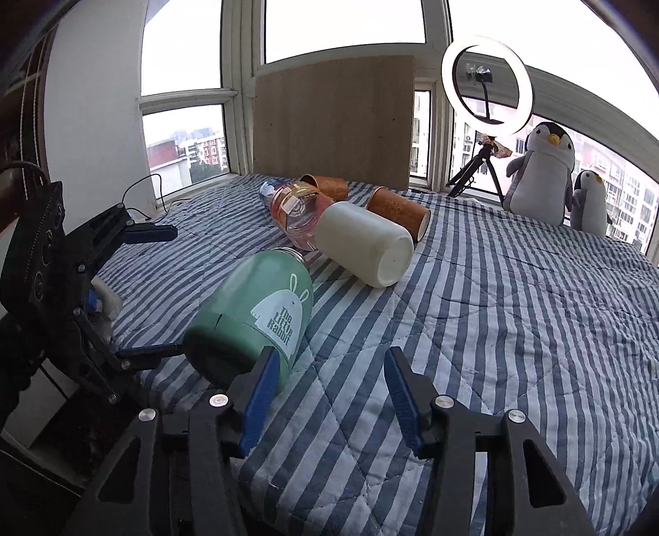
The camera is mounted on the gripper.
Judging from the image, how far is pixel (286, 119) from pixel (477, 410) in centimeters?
85.8 cm
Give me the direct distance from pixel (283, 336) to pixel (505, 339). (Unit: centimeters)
19.9 cm
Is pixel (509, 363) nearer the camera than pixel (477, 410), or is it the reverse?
pixel (477, 410)
